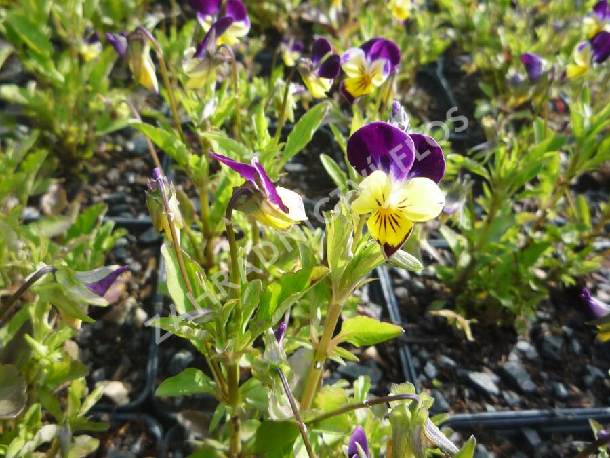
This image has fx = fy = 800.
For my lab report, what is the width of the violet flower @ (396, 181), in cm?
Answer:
The violet flower @ (396, 181): about 2.2cm.
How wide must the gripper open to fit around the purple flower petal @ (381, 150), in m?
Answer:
0.012m or so.
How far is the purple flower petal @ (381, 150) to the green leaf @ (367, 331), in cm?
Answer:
Just about 5.7cm.
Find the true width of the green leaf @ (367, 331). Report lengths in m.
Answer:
0.008m or so.
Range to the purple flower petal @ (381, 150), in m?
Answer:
Depth: 0.208m.
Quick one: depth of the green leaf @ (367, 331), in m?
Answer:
Maybe 0.234m.
